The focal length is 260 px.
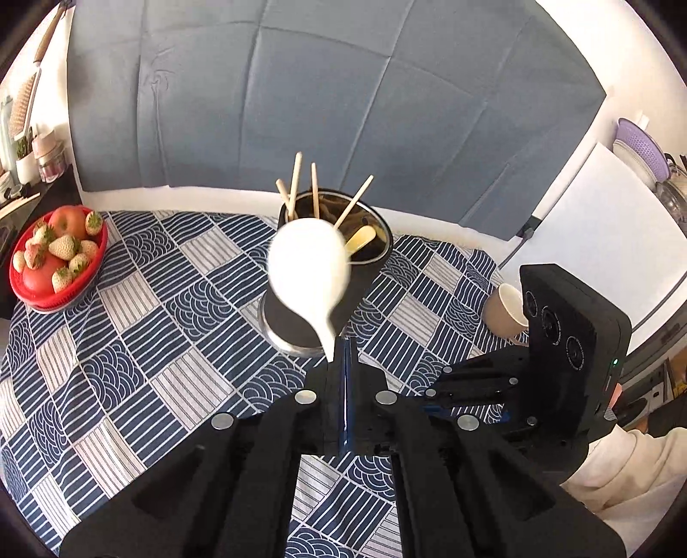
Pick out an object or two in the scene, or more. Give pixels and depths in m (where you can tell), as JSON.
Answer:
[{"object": "black utensil holder", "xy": [365, 274], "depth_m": 0.223}, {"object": "beige cup", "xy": [505, 310], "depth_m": 0.398}, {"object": "white board", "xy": [601, 206]}]

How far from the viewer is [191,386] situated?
0.789ft

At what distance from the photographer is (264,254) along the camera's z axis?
0.390 meters

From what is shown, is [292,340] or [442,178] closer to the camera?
[292,340]

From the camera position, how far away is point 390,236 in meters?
0.245

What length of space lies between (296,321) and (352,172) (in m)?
0.330

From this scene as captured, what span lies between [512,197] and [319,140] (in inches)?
20.75

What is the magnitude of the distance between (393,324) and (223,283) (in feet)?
0.826

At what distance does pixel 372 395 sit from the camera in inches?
3.19

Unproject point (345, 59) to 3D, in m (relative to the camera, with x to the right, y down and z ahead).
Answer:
(0.003, -0.333, 0.299)

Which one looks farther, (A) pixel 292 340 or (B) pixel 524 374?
(A) pixel 292 340

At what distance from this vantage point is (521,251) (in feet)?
2.475

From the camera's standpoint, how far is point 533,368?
13.8 cm

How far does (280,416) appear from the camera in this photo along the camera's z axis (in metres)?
0.071

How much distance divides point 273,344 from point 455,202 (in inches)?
20.42

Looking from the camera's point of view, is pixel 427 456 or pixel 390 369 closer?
pixel 427 456

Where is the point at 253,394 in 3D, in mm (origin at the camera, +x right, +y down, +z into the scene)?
(-99, 128, 262)

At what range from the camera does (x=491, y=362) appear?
0.170m
